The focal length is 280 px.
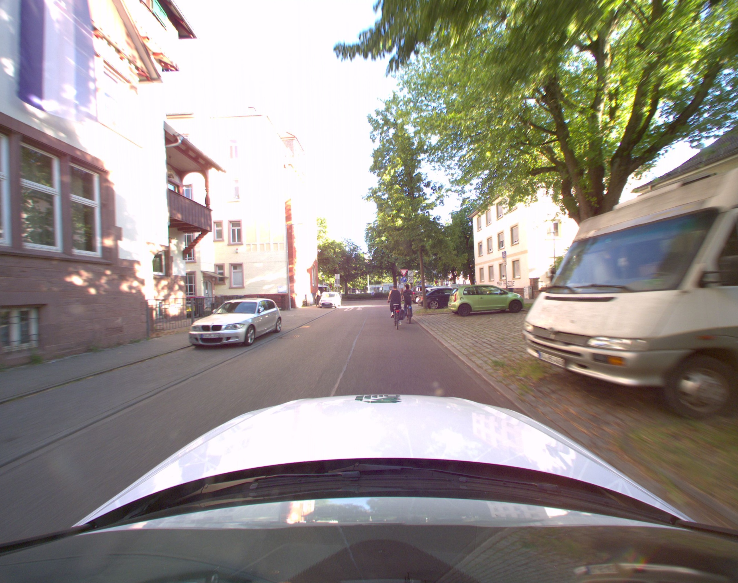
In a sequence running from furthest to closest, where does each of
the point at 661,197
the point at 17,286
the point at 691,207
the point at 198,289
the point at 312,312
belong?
the point at 198,289 > the point at 312,312 > the point at 17,286 > the point at 661,197 > the point at 691,207

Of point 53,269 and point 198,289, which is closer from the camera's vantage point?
point 53,269

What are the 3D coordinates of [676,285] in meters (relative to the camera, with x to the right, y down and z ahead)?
(3.05, -0.05, 2.79)

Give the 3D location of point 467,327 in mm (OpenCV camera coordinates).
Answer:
(3282, 1300, 9666)

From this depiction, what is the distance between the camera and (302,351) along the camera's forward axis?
7352 mm

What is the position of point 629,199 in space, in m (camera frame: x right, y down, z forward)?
(3.72, -1.30, 4.02)

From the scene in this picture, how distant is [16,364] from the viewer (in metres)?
5.86

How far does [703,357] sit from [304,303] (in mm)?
27768

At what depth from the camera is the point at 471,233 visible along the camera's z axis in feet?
121

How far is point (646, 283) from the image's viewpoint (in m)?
3.06

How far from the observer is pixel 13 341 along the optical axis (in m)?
5.93

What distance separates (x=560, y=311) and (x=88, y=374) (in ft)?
28.5

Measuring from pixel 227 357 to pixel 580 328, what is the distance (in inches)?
292

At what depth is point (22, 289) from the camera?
6.02 m

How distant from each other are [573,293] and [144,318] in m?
11.6

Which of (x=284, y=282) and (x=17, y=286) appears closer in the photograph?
(x=17, y=286)

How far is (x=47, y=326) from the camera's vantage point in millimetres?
6490

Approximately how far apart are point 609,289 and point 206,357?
829 cm

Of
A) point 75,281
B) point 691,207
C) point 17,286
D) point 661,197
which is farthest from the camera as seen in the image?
point 75,281

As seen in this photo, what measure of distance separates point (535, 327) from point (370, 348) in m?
4.11

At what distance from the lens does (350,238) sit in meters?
49.6

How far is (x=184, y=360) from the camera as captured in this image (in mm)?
6812

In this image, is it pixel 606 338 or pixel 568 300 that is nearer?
pixel 606 338
